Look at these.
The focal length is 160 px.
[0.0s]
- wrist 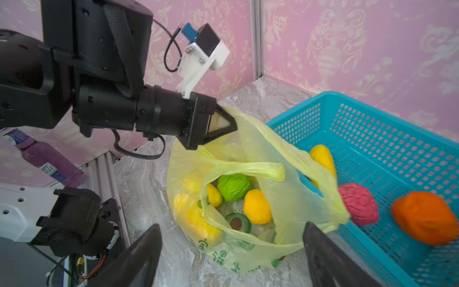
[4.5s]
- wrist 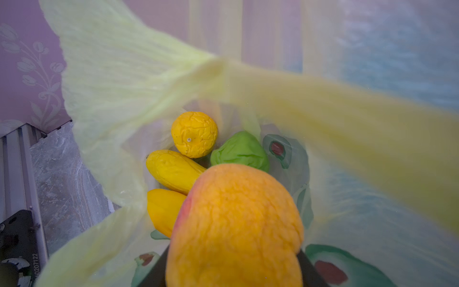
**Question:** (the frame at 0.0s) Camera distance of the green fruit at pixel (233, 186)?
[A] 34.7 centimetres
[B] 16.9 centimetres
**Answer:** A

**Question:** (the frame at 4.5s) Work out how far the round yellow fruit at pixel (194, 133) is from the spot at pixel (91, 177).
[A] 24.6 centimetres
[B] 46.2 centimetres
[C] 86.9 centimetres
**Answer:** A

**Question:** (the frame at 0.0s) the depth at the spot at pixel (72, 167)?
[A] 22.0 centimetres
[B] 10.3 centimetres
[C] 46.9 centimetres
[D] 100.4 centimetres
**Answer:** C

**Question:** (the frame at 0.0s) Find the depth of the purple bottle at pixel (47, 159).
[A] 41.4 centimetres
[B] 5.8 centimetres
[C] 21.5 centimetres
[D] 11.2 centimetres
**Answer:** A

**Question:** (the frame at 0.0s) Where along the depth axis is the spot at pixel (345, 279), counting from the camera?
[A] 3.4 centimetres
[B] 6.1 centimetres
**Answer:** B

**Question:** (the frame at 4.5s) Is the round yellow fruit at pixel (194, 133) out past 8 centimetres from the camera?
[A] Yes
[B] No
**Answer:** A

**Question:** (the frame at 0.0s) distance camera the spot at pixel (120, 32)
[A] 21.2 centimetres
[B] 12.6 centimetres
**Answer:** B

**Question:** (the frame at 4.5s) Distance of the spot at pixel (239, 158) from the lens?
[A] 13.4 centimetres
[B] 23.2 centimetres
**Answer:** A

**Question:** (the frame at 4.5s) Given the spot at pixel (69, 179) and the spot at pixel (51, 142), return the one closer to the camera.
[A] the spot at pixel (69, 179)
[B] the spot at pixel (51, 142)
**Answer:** A

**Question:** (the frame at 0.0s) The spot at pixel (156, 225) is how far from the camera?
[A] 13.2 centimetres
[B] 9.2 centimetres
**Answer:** B

